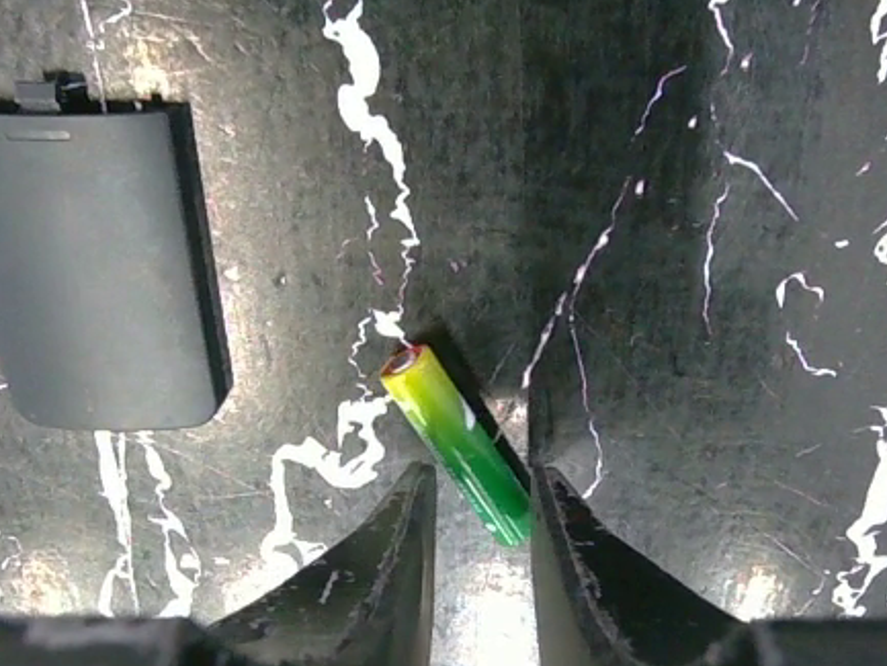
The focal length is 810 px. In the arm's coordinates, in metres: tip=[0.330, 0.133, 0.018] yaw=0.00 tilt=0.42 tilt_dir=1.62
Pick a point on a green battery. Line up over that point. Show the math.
Green battery: at (416, 382)
Where the gripper would land: (486, 486)
Error right in the image ≈ -0.012 m
Error up in the image ≈ 0.022 m
Image right, in the arm's axes = (cos(yaw), sin(yaw)) = (cos(0.00), sin(0.00)) = (1.000, 0.000)
Image up, in the arm's axes = (-sin(yaw), cos(yaw)) = (0.000, 1.000)
Move = error right × image right + error up × image up = -0.012 × (1.000, 0.000) + 0.022 × (0.000, 1.000) = (-0.012, 0.022) m
Goal = tip + move = (0.330, 0.133) + (-0.012, 0.022) = (0.318, 0.155) m
Distance to move = √((-0.012)² + 0.022²) = 0.025 m
Lined up already (within 0.02 m)? 0.025 ≥ 0.02, so no
